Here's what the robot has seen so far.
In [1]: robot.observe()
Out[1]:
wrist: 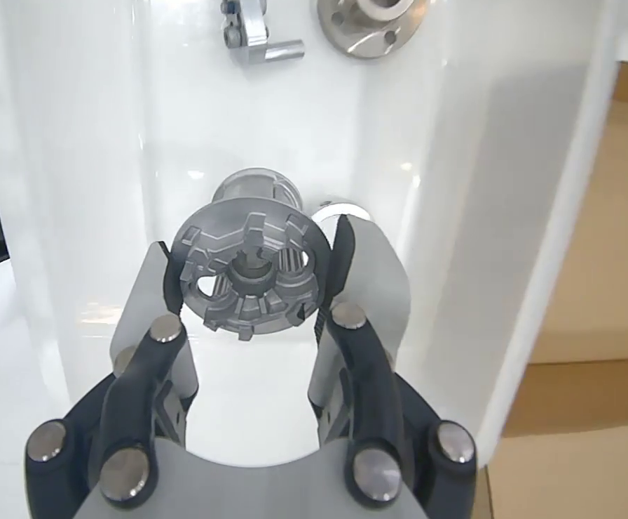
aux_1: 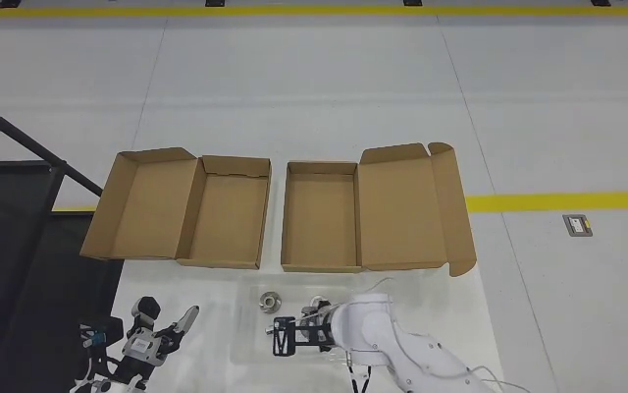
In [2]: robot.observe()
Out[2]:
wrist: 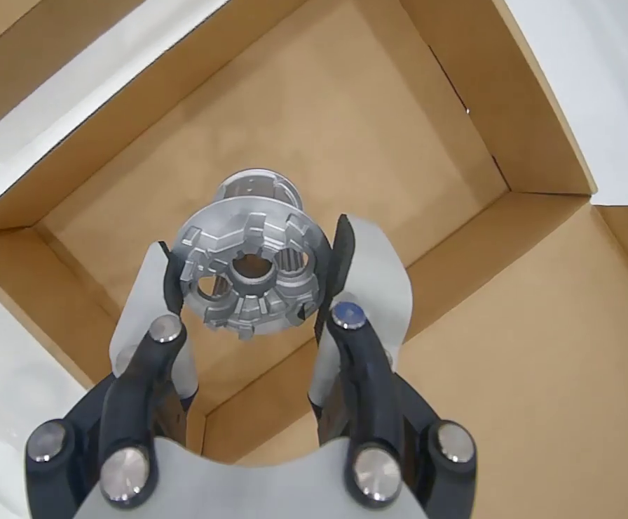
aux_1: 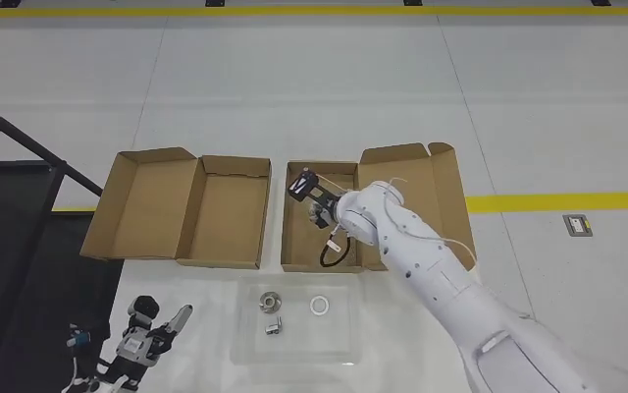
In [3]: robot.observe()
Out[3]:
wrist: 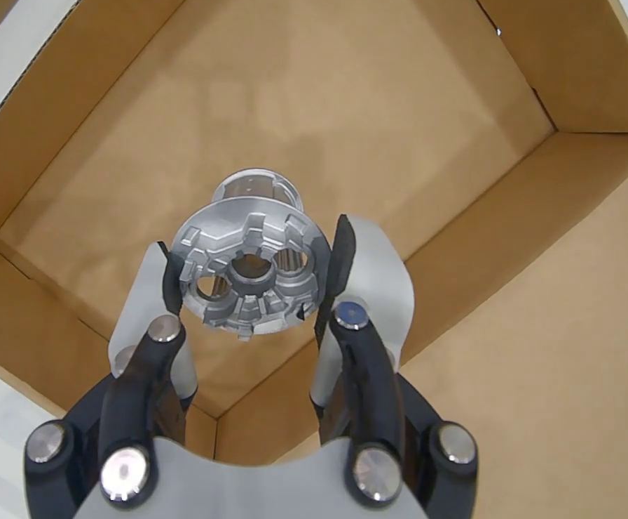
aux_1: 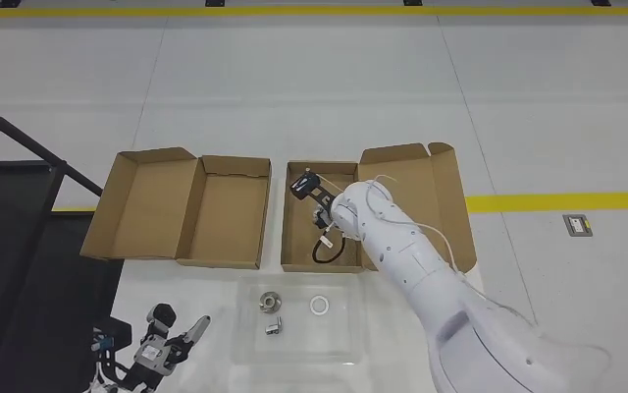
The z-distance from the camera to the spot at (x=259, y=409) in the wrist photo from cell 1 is two hundred seventy-six millimetres.
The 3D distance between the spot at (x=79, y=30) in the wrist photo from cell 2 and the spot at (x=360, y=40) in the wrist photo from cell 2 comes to one hundred eighty-seven millimetres.
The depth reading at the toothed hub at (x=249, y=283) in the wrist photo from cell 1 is one hundred twelve millimetres.
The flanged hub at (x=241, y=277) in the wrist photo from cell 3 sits one hundred twelve millimetres from the camera.
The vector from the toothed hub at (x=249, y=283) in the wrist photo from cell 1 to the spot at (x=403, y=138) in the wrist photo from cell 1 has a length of one hundred forty-seven millimetres.
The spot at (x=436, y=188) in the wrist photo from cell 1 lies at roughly two hundred twenty-one millimetres from the camera.
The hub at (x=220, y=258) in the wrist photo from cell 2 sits one hundred four millimetres from the camera.
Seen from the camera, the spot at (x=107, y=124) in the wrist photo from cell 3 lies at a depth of one hundred seventy-four millimetres.
